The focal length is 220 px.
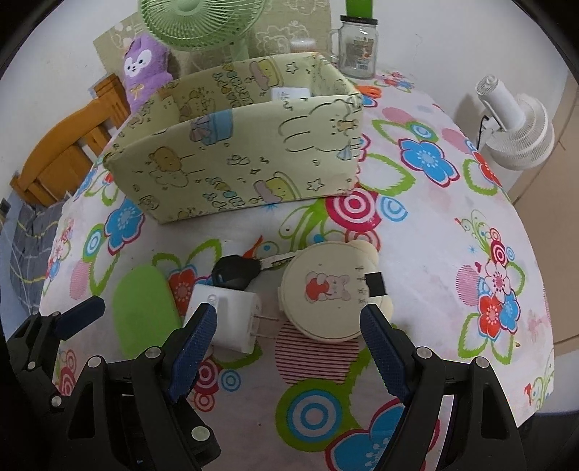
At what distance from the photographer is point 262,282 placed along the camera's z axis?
167 mm

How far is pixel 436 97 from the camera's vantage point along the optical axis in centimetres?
45.4

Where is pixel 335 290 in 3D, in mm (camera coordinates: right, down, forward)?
(33, 29, 149)

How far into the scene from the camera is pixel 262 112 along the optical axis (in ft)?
0.368

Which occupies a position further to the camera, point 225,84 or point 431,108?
point 431,108

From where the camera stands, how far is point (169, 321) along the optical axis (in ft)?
0.498

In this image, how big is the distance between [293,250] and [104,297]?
209 mm

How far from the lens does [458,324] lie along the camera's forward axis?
0.131 metres

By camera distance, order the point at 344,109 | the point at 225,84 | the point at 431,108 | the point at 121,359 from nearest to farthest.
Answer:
the point at 344,109 < the point at 121,359 < the point at 225,84 < the point at 431,108

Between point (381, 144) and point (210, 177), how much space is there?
19.8cm

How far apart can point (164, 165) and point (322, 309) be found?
0.490 feet

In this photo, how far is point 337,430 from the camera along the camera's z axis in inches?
4.38

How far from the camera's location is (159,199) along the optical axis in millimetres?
166

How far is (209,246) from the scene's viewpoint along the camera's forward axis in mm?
187

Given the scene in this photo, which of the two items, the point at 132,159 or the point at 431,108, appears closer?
the point at 132,159

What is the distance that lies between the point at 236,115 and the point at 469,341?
23.4 centimetres

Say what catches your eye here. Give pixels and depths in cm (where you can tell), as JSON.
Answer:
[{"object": "white floor fan", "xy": [517, 126]}, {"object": "green desk fan", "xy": [203, 21]}, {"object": "black car key", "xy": [237, 272], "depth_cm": 16.9}, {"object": "purple plush", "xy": [143, 69]}, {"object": "yellow cartoon-print box", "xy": [238, 152], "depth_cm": 13.6}, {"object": "white plug charger", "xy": [227, 319], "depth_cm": 13.2}]

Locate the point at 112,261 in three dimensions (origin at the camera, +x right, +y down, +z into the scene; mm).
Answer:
(-198, 15, 194)
